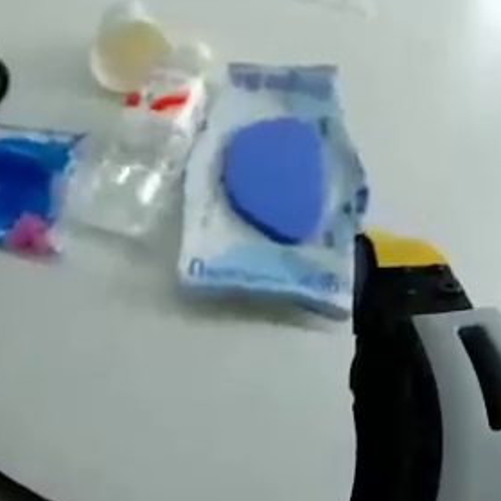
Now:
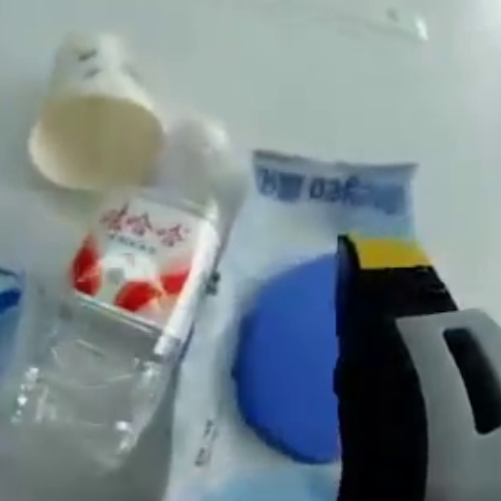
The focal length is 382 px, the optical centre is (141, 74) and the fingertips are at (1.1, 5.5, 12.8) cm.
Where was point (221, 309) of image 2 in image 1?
[210, 143]
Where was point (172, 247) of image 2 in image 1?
[180, 87]
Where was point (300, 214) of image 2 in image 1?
[260, 96]
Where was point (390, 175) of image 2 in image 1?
[318, 72]
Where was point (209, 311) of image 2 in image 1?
[202, 140]
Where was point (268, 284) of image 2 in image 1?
[241, 131]
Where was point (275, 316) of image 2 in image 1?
[245, 145]
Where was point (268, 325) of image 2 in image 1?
[243, 153]
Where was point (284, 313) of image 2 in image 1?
[251, 144]
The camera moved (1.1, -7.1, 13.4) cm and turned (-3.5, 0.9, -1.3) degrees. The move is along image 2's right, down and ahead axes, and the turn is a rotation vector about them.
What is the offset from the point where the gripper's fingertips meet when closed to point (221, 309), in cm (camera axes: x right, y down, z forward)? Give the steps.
Same point in image 1: (210, 143)
Lens distortion: too large to triangulate
Estimated depth ≈ 14.3 cm
Right of the camera ≈ 3.5 cm
Down from the camera ≈ 10.4 cm
From the fingertips = (right, down, depth) - fingertips = (3.5, 10.4, 14.3) - (1.1, 5.5, 12.8) = (2.4, 4.9, 1.5) cm
Is that point where the fingertips would close? no
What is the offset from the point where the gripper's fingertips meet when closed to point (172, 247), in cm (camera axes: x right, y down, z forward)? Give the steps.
Same point in image 1: (180, 87)
Lens distortion: noticeable, but triangulation still works here
With the camera's turn undone = (180, 87) rotated by (3.5, -0.9, 1.3) degrees = (174, 64)
Shift in y = 64 - 247 = -183 px
Pixels from centre = 64 - 74 = -10 px
Depth = (focal length · move down - pixels from centre · move ahead) / shift = (382 · (-7.1) - (-10) · 13.4) / (-183) = (-2712.2 - (-134)) / (-183) = -2578.2 / (-183) = 14.1 cm
Right of the camera ≈ 1.2 cm
Down from the camera ≈ 6.9 cm
From the fingertips = (right, down, depth) - fingertips = (1.2, 6.9, 14.1) - (1.1, 5.5, 12.8) = (0.1, 1.4, 1.3) cm
Is that point where the fingertips would close? maybe
